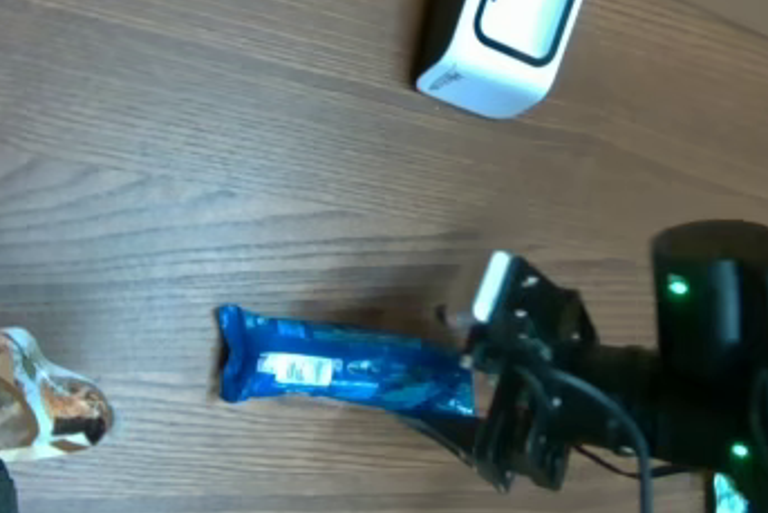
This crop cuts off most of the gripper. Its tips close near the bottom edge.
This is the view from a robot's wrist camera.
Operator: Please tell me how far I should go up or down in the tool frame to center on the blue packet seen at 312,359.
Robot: down: 20.1 cm
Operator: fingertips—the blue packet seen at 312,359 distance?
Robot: roughly 37.7 cm
